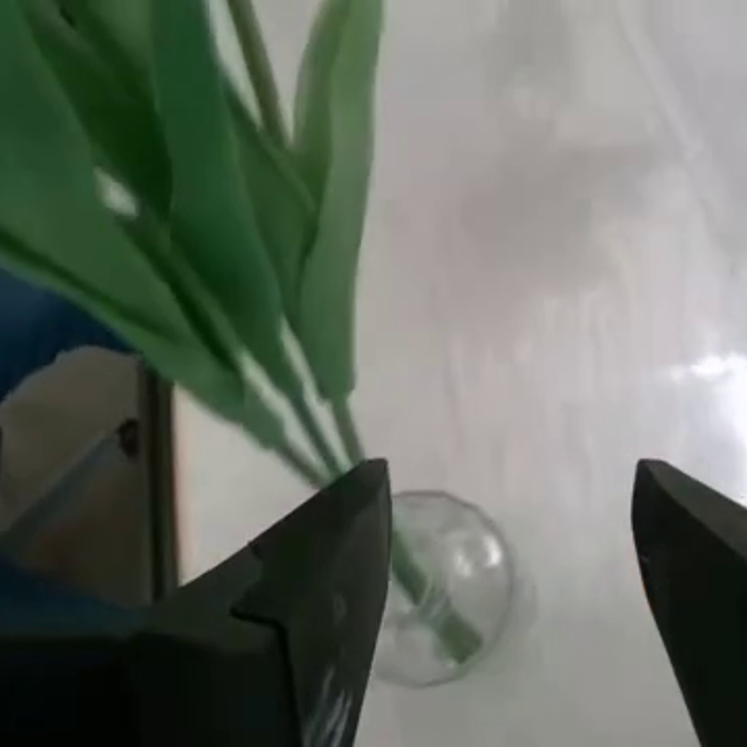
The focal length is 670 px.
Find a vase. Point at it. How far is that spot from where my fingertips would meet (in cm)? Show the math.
Where the fingertips would meet: pixel (518, 493), depth ≈ 10.9 cm
Vase: pixel (453, 563), depth ≈ 30.9 cm
Ahead = object depth - fingertip depth = 30.9 - 10.9 = 20.0 cm
Right of the fingertips ≈ -1.1 cm
Down from the fingertips ≈ 6.7 cm
Straight-line distance = √(ahead² + right² + down²) = √(20.0² + (-1.1)² + 6.7²) = 21.1 cm
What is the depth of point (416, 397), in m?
0.342
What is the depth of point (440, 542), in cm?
31.5
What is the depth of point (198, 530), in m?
0.348
